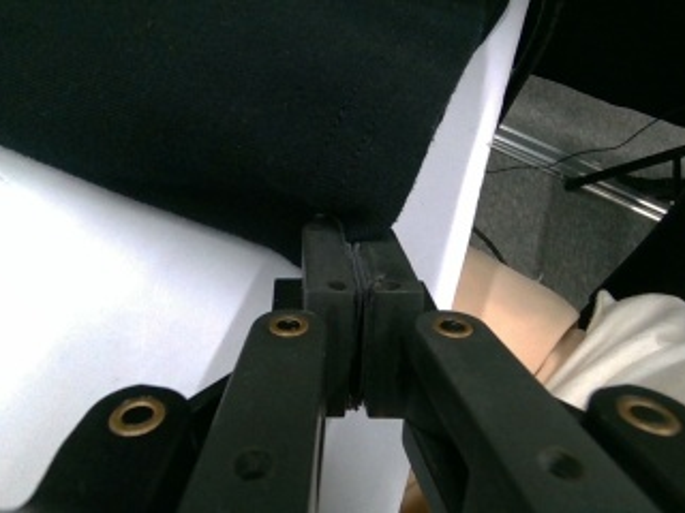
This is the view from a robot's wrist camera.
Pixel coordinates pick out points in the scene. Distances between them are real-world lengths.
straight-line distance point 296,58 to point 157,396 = 11.2 cm
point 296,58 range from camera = 14.1 cm
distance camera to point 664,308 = 23.4 cm
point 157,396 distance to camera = 6.2 cm
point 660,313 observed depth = 23.2 cm
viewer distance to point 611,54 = 96.3 cm
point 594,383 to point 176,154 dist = 19.5 cm
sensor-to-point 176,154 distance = 13.9 cm
